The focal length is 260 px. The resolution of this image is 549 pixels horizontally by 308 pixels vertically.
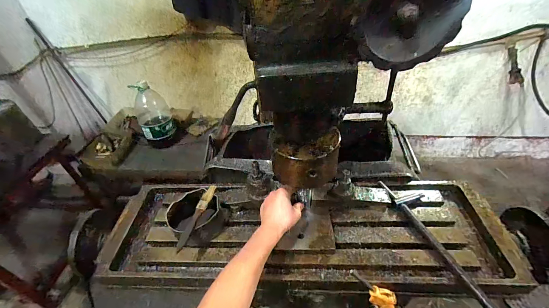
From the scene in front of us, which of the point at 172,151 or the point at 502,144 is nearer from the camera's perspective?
the point at 172,151

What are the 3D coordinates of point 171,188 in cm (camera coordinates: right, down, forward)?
(-26.9, 9.0, 68.2)

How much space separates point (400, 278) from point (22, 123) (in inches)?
62.50

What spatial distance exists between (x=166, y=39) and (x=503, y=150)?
7.672 feet

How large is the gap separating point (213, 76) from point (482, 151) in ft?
6.216

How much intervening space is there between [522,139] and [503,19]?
0.924 metres

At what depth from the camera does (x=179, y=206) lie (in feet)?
1.848

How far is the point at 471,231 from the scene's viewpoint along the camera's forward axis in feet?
1.849

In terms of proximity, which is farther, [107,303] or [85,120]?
[85,120]

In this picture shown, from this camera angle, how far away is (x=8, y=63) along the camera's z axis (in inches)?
58.35

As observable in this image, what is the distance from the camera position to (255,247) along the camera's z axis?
420 millimetres

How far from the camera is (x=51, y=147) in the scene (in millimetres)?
1314

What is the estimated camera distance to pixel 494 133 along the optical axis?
176.4 cm

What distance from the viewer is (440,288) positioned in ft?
1.705

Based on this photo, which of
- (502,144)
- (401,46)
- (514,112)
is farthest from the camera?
(502,144)

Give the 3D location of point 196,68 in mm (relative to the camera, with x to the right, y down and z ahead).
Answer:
(-487, -536, 1641)

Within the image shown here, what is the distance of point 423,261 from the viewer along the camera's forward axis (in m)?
0.490

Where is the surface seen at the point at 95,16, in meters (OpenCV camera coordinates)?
(-1.059, -0.813, 1.541)

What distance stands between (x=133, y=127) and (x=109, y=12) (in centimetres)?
67.5

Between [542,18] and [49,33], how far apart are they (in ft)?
8.775

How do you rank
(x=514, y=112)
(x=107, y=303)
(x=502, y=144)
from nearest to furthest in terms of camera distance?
(x=107, y=303)
(x=514, y=112)
(x=502, y=144)

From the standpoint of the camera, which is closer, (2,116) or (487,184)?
(2,116)

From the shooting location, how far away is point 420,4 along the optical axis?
0.253 m
